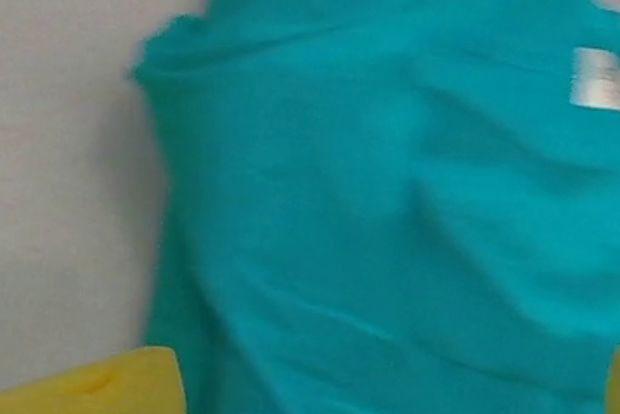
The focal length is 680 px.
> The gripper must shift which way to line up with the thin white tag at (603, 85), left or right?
right
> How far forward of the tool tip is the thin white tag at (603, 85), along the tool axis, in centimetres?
approximately 12.0 centimetres
